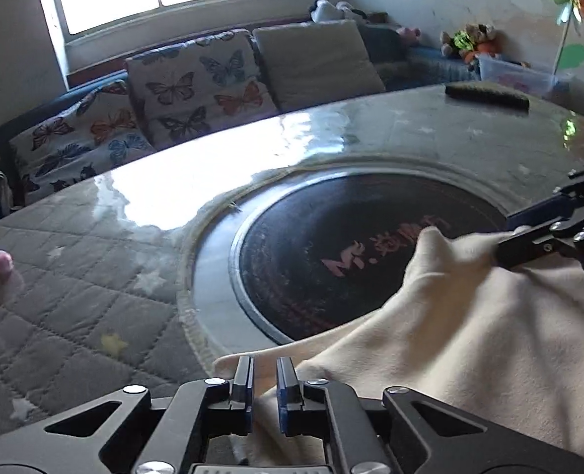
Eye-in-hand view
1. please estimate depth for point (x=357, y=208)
about 31.0 centimeters
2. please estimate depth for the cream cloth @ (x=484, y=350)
about 13.8 centimeters
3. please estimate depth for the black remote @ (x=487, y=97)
about 56.5 centimeters
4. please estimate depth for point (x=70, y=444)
about 5.4 centimeters
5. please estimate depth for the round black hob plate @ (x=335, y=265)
about 25.3 centimeters
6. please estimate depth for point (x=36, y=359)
about 19.9 centimeters
